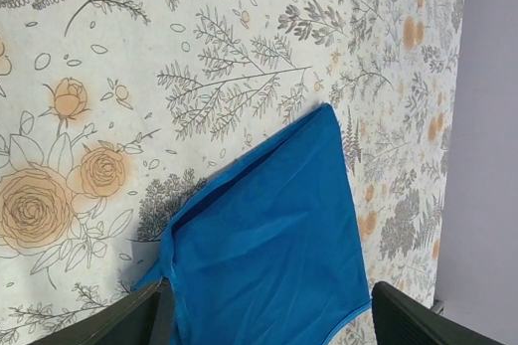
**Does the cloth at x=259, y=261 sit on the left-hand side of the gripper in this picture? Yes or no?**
yes

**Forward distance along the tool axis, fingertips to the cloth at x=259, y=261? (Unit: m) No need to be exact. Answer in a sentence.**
Measured along the approach axis, the fingertips are short of the cloth at x=259, y=261 by 0.12m.

